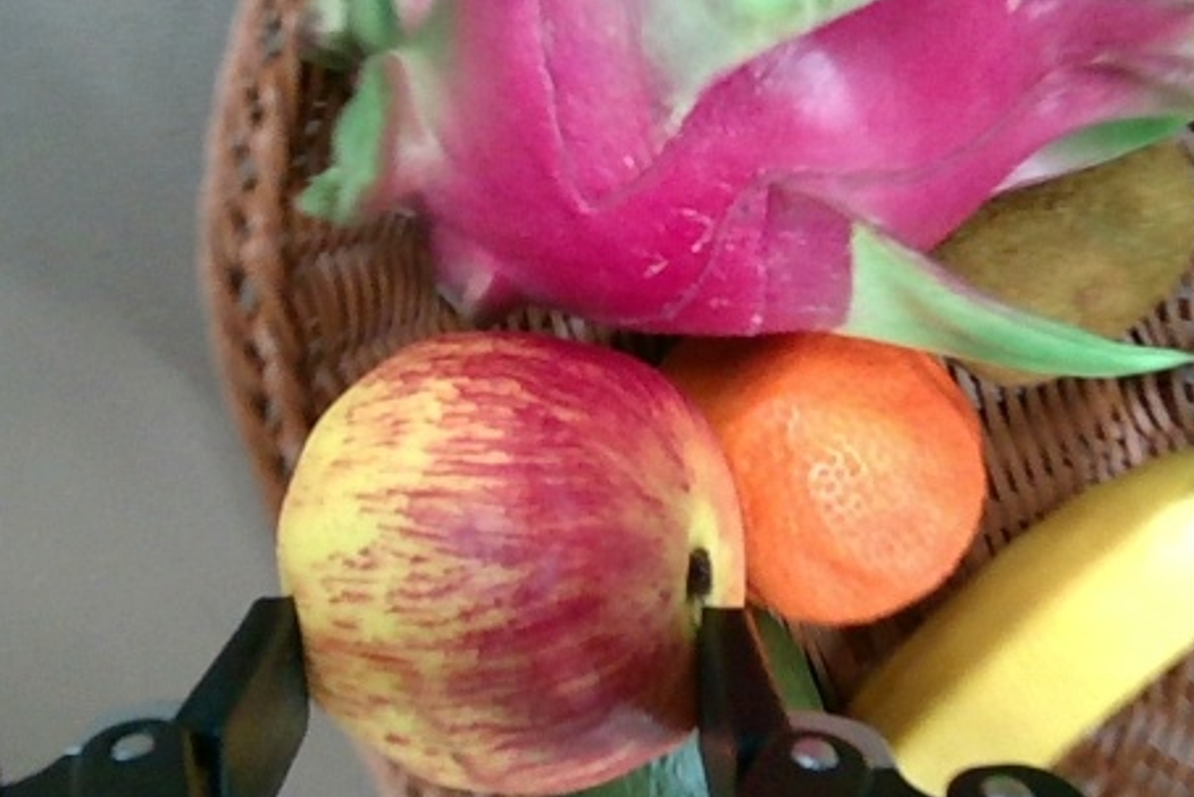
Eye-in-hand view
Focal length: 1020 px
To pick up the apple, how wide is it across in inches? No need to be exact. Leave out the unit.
3
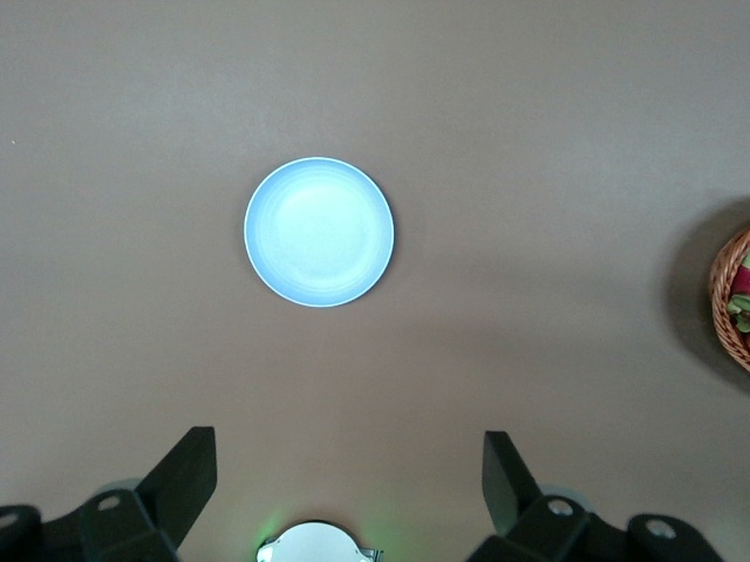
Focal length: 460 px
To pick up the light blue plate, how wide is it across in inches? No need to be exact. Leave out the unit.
8
